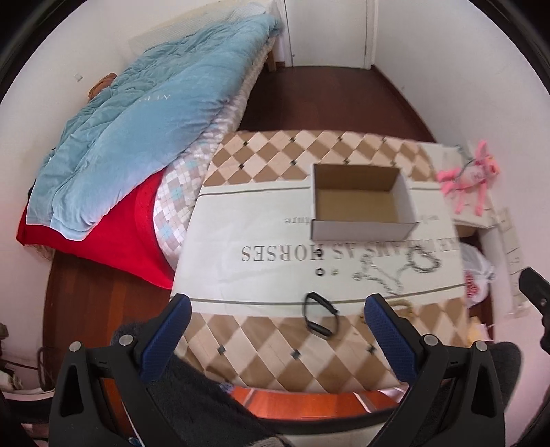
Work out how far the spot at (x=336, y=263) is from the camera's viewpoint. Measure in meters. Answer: 0.347m.
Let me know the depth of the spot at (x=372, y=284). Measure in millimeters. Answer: 322mm.
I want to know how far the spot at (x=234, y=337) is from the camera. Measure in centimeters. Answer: 30.9cm.
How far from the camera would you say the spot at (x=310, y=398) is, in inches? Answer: 22.8in.
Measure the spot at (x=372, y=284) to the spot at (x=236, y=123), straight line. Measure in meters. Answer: 0.617m.
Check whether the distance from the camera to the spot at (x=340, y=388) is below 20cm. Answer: No.
